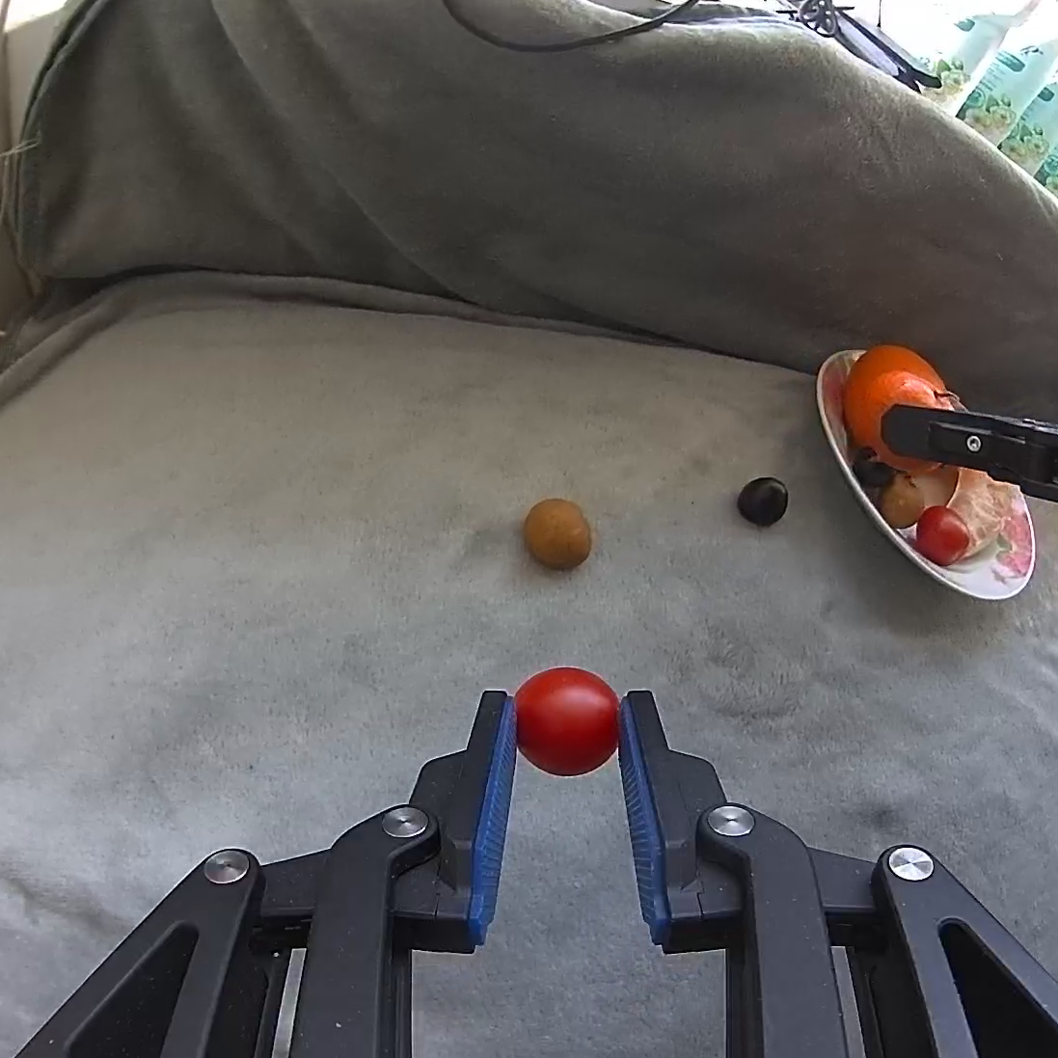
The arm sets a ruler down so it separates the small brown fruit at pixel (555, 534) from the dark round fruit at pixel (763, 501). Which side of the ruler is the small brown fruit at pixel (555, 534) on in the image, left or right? Left
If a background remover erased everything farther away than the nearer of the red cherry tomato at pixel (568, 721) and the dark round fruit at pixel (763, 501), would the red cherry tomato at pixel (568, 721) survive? Yes
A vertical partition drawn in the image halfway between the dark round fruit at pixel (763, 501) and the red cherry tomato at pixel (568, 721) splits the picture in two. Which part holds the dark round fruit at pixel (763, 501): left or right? Right
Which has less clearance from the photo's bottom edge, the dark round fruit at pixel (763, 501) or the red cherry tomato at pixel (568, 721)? The red cherry tomato
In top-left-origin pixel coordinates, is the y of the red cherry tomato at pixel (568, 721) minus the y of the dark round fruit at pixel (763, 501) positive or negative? Positive
